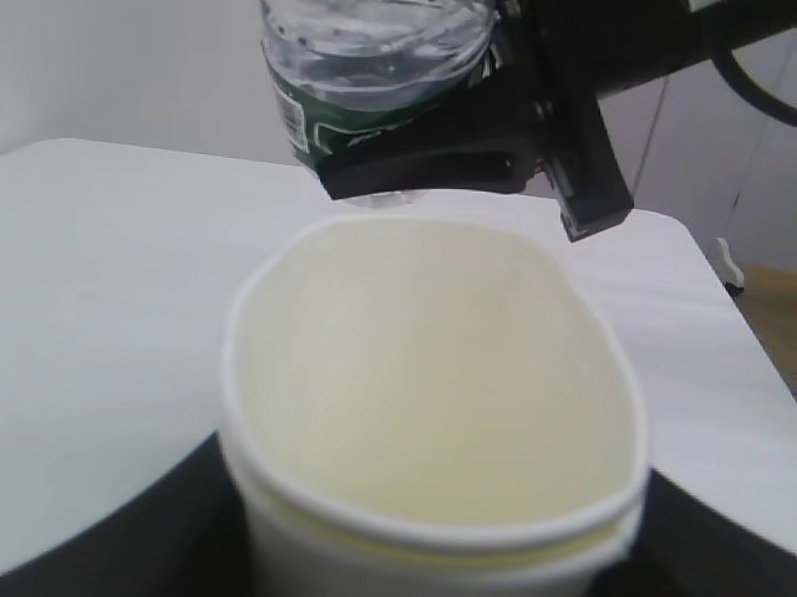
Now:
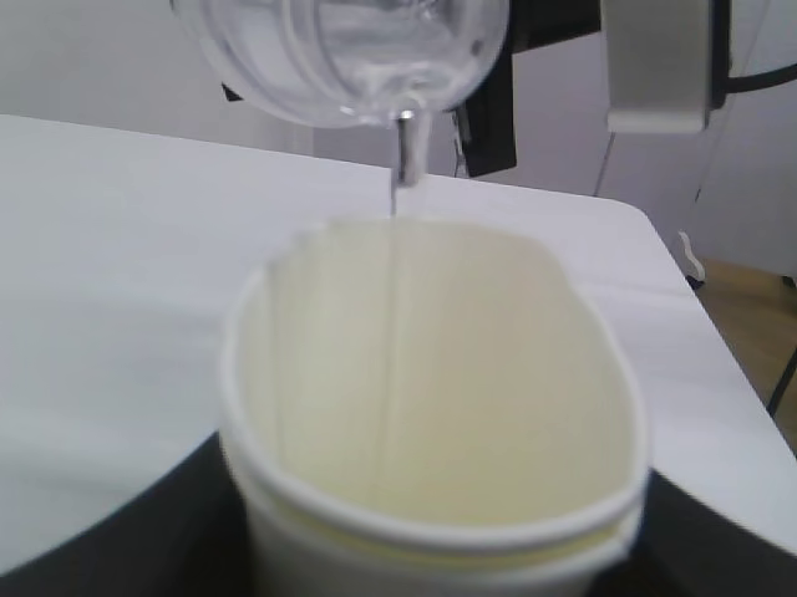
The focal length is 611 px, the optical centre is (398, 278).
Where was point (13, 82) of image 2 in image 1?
[78, 106]
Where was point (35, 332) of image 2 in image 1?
[120, 339]
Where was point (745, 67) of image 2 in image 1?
[783, 72]
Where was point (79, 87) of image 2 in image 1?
[136, 109]
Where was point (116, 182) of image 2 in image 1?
[179, 199]
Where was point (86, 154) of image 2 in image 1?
[149, 173]
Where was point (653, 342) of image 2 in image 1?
[690, 349]
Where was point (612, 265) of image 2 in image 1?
[649, 275]
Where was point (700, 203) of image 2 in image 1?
[739, 209]
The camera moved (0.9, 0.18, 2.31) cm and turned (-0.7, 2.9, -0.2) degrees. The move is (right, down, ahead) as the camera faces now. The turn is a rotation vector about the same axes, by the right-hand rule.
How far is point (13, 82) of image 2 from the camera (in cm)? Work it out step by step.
Same point in image 1: (78, 106)
Lens distortion: small
With the camera's turn undone = (78, 106) rotated by (0.7, -2.9, 0.2) degrees = (37, 92)
Shift in x = 37 − 13 = 24 px
Pixels from centre = 37 − 398 = -361 px
Depth = (focal length × move right − pixels from centre × move ahead) / shift = (611 × 0.9 − (-361) × 2.31) / 24 = (549.9 − (-833.91)) / 24 = 1383.81 / 24 = 57.7 cm
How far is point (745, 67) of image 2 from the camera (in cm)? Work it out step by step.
Same point in image 1: (783, 72)
Lens distortion: small
With the camera's turn undone = (783, 72) rotated by (0.7, -2.9, 0.2) degrees = (743, 71)
Shift in y = 71 − 67 = 4 px, too small to triangulate
Depth by eye ≈ 137.8 cm
